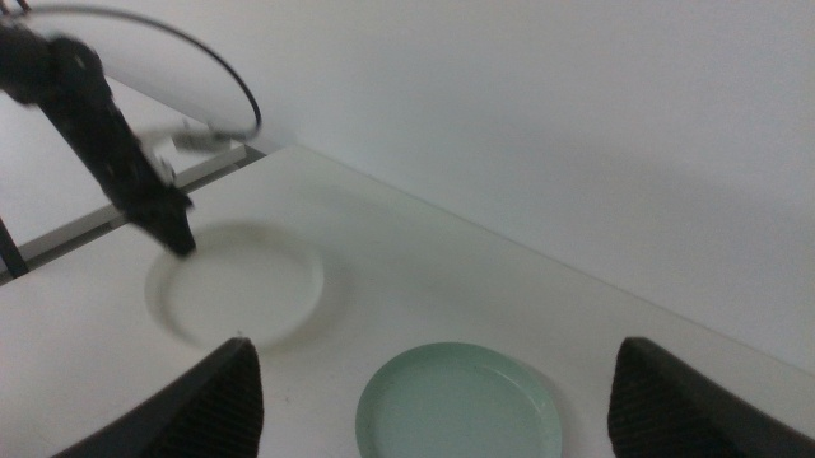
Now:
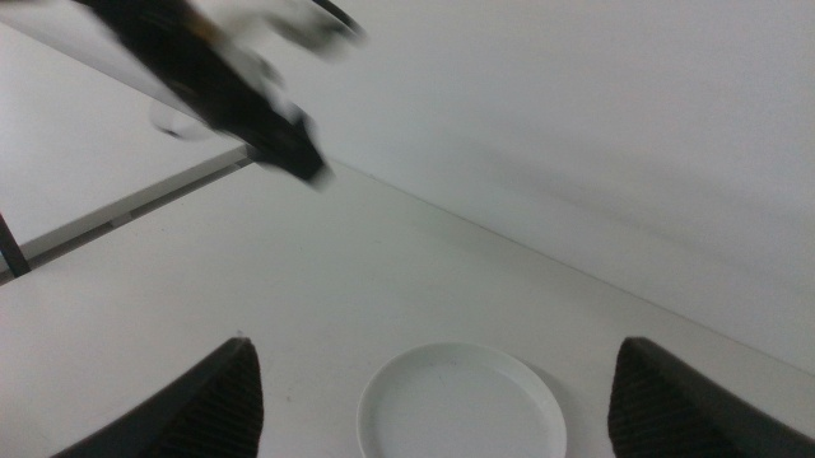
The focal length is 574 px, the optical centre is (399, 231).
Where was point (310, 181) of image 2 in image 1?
moved
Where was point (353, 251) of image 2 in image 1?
[351, 251]
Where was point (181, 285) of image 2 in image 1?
[180, 286]
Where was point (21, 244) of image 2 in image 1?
[19, 245]
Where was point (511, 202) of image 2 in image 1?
[508, 203]
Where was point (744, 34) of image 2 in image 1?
[740, 36]
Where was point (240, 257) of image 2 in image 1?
[238, 258]
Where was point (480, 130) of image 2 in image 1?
[478, 130]
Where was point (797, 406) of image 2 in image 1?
[793, 406]
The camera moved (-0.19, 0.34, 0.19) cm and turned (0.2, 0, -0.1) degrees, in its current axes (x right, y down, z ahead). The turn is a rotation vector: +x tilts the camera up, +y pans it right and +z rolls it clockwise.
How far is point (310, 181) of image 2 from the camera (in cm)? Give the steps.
Same point in image 1: it moved, so can't triangulate
Depth ≈ 45.6 cm
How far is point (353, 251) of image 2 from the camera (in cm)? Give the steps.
Same point in image 1: (351, 251)
Lens distortion: small
Corrected for the turn = (351, 251) rotated by (-0.2, 0, 0.1) degrees = (351, 253)
Parallax in x = 351 - 353 = -2 px, too small to triangulate
Depth ≈ 74.9 cm
